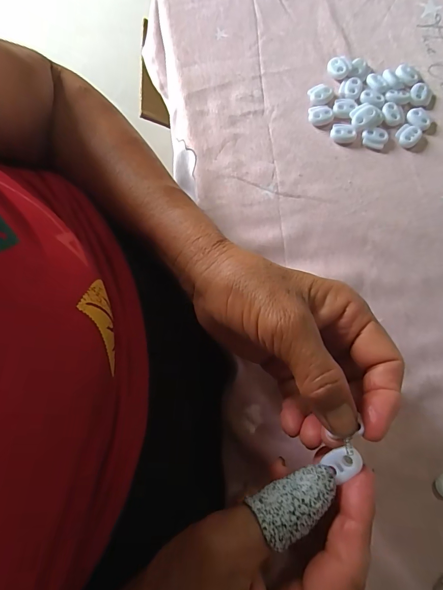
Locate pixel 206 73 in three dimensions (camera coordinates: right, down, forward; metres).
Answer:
(-0.013, -0.201, 0.321)

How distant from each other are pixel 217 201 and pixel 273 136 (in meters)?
0.078

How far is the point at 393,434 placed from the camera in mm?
242

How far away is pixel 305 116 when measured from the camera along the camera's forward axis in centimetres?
30.7

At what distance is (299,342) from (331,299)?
0.037 meters

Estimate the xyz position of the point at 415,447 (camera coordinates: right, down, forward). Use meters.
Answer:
(0.136, 0.107, 0.240)

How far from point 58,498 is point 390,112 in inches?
14.24

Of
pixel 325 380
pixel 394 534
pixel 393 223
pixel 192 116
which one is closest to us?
pixel 325 380

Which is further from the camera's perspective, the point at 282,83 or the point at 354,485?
the point at 282,83

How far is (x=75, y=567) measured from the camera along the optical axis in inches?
7.20

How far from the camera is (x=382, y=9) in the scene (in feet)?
1.107

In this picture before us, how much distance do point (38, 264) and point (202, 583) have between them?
0.150 meters

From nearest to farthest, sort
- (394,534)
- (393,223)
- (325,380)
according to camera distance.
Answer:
(325,380) < (394,534) < (393,223)

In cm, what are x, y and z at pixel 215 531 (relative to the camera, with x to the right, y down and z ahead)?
(-0.2, 10.5, 15.6)

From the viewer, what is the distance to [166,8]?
344mm

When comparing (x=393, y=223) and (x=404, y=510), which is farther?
(x=393, y=223)

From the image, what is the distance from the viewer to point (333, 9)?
33.7 centimetres

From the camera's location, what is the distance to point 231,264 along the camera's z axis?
18.9 centimetres

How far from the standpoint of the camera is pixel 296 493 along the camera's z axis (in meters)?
0.161

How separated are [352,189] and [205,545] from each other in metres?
0.267

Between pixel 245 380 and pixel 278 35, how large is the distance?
31.9 centimetres

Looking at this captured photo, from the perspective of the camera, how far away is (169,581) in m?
0.155

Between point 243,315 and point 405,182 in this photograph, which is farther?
point 405,182
